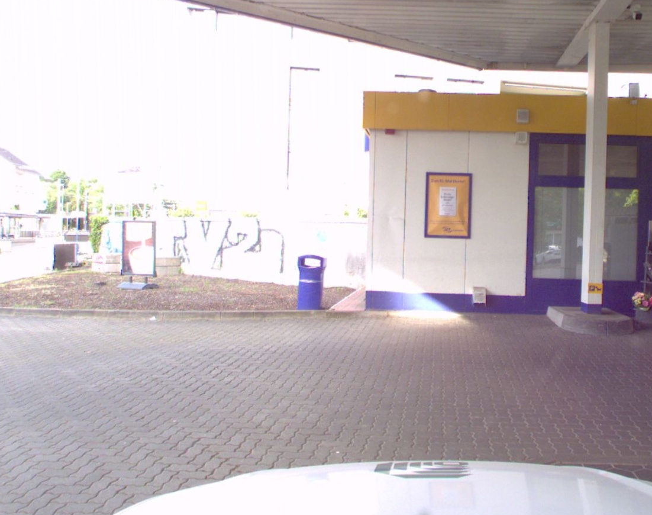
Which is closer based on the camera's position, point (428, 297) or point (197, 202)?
point (428, 297)

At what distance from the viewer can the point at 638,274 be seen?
859 cm

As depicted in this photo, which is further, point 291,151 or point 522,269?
point 291,151

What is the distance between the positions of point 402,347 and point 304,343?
1.27 metres

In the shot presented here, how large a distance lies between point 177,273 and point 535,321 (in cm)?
1384

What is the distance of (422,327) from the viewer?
8141 millimetres

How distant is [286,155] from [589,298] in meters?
33.9

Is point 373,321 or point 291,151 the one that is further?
point 291,151

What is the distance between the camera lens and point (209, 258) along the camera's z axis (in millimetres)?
18694

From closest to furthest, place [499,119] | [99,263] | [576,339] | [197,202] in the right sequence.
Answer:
[576,339] → [499,119] → [99,263] → [197,202]

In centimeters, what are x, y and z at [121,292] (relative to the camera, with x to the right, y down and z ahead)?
(-419, 73, 1301)

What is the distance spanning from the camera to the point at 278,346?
749cm

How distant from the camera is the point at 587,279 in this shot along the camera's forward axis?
25.9 feet

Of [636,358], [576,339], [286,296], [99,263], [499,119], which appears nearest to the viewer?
[636,358]

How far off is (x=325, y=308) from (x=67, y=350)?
3.79m

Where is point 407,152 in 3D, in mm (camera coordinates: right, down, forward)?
(1377, -1697, 9232)

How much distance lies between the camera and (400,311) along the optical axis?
365 inches

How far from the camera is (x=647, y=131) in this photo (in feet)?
27.6

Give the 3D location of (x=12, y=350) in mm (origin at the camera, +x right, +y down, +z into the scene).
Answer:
(-4007, 1186, 8285)

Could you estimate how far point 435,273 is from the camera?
9197 millimetres

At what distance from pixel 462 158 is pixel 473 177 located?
35 centimetres

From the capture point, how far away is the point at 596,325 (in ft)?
24.2

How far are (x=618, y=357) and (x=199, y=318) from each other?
258 inches
